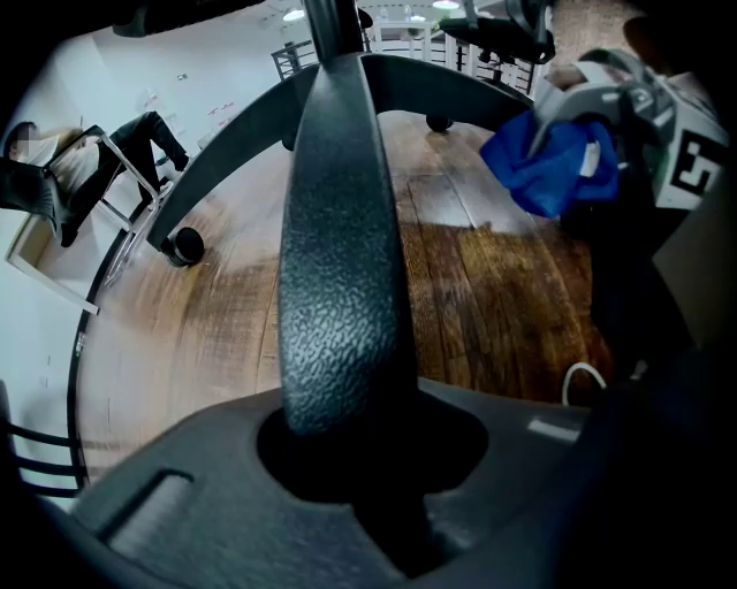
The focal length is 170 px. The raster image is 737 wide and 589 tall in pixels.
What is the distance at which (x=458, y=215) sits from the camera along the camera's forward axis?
0.187 metres

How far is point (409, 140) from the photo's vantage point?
0.300 metres

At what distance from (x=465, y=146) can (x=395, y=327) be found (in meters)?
0.419

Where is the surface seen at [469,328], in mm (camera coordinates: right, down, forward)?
(88, 33, 133)

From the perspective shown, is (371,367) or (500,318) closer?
(371,367)

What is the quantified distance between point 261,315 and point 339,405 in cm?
13.7

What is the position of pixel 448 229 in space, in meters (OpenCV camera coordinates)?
(0.094, -0.068, 0.180)

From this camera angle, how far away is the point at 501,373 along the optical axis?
11.2 cm

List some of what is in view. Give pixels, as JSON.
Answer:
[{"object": "blue cloth", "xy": [551, 160]}]

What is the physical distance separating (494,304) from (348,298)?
13.8 cm

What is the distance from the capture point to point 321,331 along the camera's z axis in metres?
0.078

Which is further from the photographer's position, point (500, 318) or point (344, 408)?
point (500, 318)

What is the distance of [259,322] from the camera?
0.162m

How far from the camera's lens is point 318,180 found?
9.2cm

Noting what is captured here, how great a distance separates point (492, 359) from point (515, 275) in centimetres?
9.1

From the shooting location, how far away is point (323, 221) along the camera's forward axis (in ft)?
0.287

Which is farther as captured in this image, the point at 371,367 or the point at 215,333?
the point at 215,333

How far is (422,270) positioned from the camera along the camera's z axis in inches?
6.39
